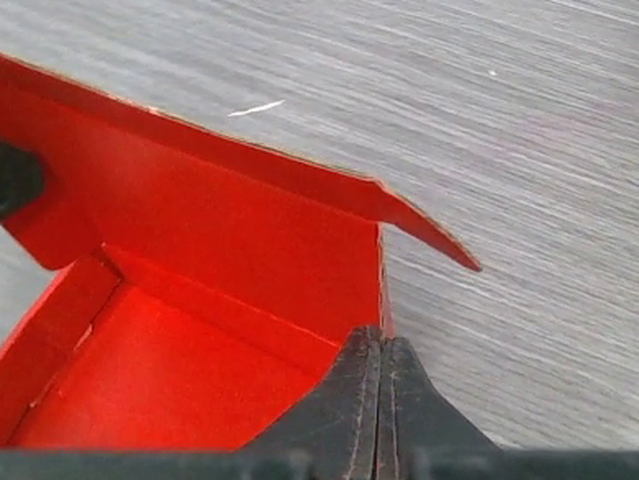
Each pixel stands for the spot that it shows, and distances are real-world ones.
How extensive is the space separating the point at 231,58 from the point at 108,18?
74 millimetres

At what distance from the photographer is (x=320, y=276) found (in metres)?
0.175

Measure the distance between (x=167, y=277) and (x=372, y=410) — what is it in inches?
6.06

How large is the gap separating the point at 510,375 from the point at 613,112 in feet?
0.431

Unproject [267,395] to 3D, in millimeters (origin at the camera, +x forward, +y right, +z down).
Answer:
(240, -19, 58)

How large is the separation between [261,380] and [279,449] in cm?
16.5

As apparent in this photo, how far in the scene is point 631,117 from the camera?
0.908 ft

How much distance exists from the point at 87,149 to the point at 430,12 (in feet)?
0.658

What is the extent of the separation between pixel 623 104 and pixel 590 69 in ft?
0.077

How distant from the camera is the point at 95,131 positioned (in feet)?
0.567

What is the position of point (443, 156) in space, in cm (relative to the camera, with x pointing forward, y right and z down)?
(28.4, 5.5, -3.7)

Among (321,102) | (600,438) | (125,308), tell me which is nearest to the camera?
(600,438)

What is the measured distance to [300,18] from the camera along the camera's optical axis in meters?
0.330

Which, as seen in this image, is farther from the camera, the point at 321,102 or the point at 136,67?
the point at 136,67

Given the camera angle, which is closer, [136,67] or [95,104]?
[95,104]

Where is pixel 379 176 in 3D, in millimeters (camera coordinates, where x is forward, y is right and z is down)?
(285, 27, -28)

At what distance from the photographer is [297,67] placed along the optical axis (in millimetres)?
317

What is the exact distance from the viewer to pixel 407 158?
28.6 centimetres

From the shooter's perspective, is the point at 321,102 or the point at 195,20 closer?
the point at 321,102

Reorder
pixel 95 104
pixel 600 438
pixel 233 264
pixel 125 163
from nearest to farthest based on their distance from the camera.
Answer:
pixel 95 104
pixel 125 163
pixel 233 264
pixel 600 438

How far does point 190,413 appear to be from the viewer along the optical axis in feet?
0.795

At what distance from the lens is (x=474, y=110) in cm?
29.1

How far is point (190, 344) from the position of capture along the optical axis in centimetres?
25.3
